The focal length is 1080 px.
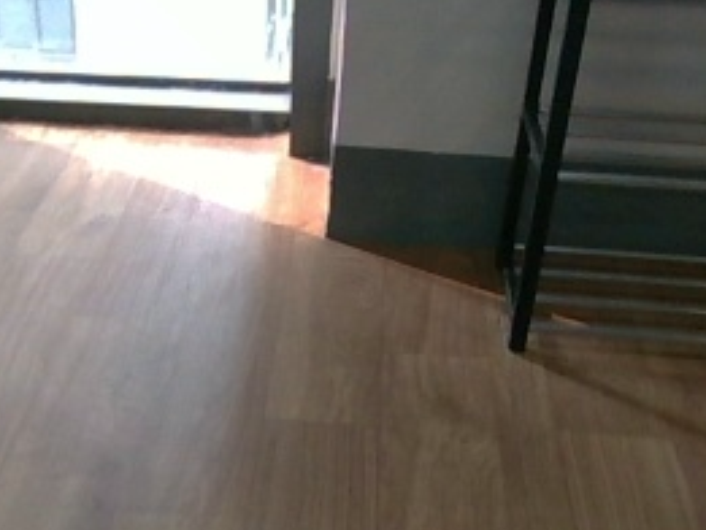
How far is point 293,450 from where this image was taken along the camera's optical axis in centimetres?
92.8

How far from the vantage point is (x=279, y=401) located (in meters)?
0.991

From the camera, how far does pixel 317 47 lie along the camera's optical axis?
1.457 meters

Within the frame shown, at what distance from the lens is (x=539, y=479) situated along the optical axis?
2.989 ft

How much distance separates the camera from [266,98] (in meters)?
1.620

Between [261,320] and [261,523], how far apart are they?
1.051 ft

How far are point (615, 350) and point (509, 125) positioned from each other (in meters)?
0.282

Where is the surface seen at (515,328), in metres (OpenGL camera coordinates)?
(0.161, -0.065, -1.098)

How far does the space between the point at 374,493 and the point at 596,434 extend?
0.225m

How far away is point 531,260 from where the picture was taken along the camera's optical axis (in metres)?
1.091

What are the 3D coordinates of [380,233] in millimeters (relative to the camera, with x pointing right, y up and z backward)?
(30, 34, -1298)

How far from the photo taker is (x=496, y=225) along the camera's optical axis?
4.207 feet

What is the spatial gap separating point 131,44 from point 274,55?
0.220 meters

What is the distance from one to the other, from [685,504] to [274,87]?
3.213 ft

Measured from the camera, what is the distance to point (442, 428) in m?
0.971

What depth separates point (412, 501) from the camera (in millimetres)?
874

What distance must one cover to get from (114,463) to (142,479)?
1.29 inches

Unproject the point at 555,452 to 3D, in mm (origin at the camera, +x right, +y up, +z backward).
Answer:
(176, -165, -948)
